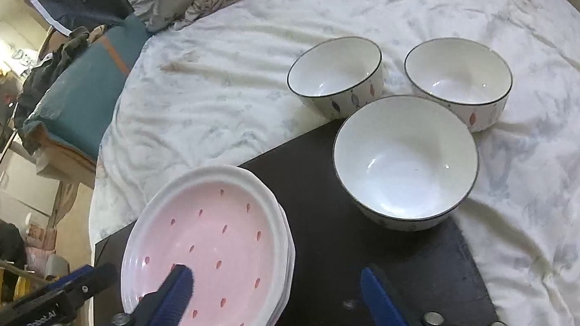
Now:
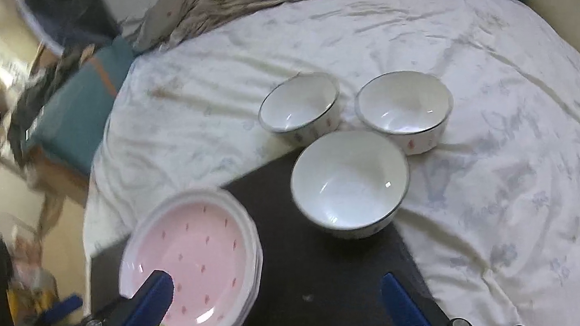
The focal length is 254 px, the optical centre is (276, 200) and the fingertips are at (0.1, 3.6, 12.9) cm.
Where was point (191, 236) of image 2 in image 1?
[205, 224]
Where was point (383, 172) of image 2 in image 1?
[441, 151]
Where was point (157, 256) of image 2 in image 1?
[164, 247]
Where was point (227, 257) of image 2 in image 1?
[248, 251]
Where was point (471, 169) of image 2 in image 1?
[532, 153]
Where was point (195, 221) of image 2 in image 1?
[210, 206]
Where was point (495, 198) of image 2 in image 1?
[559, 189]
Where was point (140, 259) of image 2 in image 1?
[145, 250]
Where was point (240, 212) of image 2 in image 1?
[266, 195]
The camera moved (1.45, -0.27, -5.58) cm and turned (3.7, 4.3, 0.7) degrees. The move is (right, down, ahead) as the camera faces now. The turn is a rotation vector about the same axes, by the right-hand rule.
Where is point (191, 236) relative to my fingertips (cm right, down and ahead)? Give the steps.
Match in image 1: (205, 224)
Lens distortion: small
Corrected for the turn = (205, 224) rotated by (-3.7, -4.3, -0.7) degrees = (184, 242)
Shift in x = 184 - 191 = -7 px, too small to triangulate
Estimated depth ≈ 30.7 cm
Right of the camera ≈ -10.8 cm
Down from the camera ≈ 4.6 cm
Offset = (right, down, depth) - fingertips = (-10.8, 4.6, 30.7) - (0.1, 3.6, 12.9) = (-10.9, 1.0, 17.8) cm
Between the fingers? no
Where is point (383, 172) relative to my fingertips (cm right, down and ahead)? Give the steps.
Match in image 1: (441, 151)
Lens distortion: too large to triangulate
Estimated depth ≈ 26.3 cm
Right of the camera ≈ 11.8 cm
Down from the camera ≈ -3.1 cm
Offset = (right, down, depth) - fingertips = (11.8, -3.1, 26.3) - (0.1, 3.6, 12.9) = (11.7, -6.7, 13.4) cm
Between the fingers? no
